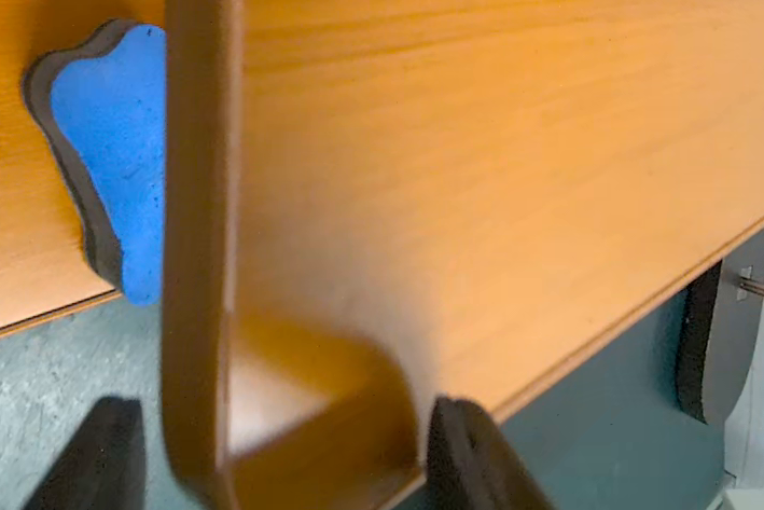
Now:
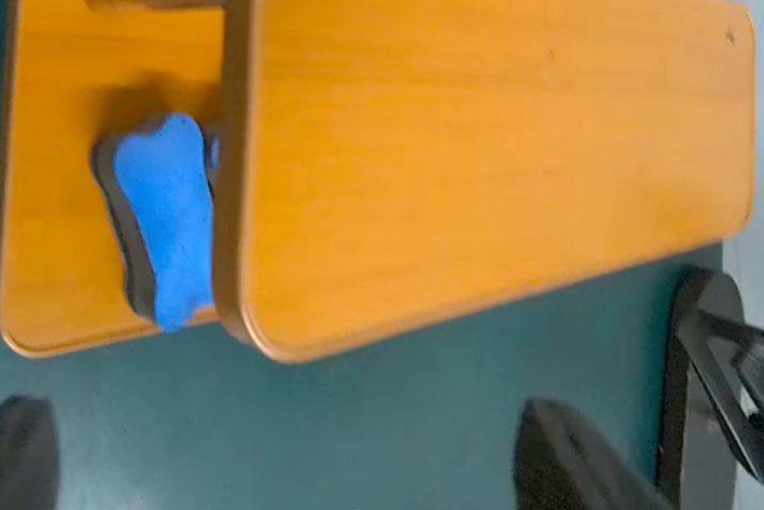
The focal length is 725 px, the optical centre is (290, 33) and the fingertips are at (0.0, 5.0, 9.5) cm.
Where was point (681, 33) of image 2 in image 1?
out of view
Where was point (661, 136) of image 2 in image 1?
out of view
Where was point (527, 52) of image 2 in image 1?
out of view
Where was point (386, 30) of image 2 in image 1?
out of view
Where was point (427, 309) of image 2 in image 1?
[530, 384]
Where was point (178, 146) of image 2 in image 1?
[142, 70]
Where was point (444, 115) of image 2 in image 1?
[574, 78]
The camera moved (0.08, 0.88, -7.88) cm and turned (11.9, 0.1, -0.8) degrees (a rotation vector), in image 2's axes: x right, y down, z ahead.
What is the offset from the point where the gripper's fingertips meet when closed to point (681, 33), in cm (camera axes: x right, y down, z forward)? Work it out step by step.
Same point in image 1: out of view, so can't triangulate
Depth ≈ 27.2 cm
Right of the camera = (x - centre x) · depth / focal length = (681 - 290) · 27.2 / 725 = 14.7 cm
Down from the camera = (y - centre y) · depth / focal length = (33 - 33) · 27.2 / 725 = 0.0 cm
From the fingertips = (right, down, depth) - fingertips = (14.7, 0.0, 27.2) - (0.0, 5.0, 9.5) = (14.7, -5.0, 17.7) cm
If I closed now, would that point be between the fingertips? no
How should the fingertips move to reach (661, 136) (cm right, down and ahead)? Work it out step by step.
Same point in image 1: out of view, so can't triangulate
Depth ≈ 25.9 cm
Right of the camera ≈ 13.3 cm
Down from the camera ≈ 3.4 cm
From the fingertips = (right, down, depth) - fingertips = (13.3, 3.4, 25.9) - (0.0, 5.0, 9.5) = (13.3, -1.6, 16.4) cm
If I closed now, would that point be between the fingertips? no
